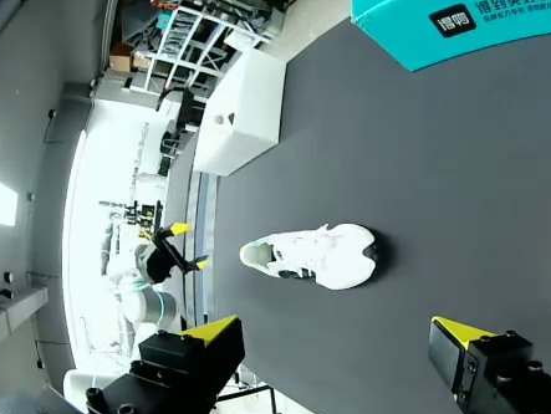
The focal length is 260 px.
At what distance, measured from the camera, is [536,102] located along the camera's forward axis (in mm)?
188

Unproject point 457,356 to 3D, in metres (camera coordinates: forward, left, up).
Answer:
(0.058, -0.055, -0.048)

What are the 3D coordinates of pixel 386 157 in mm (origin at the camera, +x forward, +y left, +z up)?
(403, -181, 86)

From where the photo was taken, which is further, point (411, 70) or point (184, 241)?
point (184, 241)

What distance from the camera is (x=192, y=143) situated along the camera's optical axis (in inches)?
71.91

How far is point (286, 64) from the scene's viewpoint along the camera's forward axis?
771mm

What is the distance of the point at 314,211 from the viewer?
54.2 cm

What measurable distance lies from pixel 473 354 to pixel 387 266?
0.348 m

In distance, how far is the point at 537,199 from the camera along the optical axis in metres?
0.189

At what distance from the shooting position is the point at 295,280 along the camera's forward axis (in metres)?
0.569

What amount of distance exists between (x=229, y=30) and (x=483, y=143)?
13.651ft

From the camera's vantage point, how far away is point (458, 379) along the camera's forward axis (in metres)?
0.055

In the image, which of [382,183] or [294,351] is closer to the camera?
[382,183]

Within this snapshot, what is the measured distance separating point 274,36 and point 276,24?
0.627ft

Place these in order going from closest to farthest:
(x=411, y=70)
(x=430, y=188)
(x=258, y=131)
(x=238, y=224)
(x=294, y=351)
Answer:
(x=430, y=188), (x=411, y=70), (x=294, y=351), (x=258, y=131), (x=238, y=224)

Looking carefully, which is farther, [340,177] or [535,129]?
[340,177]

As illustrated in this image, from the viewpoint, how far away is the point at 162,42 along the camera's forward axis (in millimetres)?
3066

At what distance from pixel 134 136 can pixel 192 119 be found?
172.1cm

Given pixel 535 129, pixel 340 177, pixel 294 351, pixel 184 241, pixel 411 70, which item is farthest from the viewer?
pixel 184 241

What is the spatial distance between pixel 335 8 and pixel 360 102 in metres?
2.364

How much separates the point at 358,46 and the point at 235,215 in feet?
2.117

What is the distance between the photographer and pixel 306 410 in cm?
157.2

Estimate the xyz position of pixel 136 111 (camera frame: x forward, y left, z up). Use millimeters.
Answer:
(4413, 2851, 1876)
